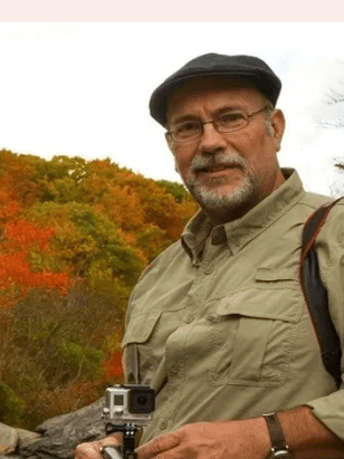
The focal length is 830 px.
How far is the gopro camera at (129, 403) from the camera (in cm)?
223.4
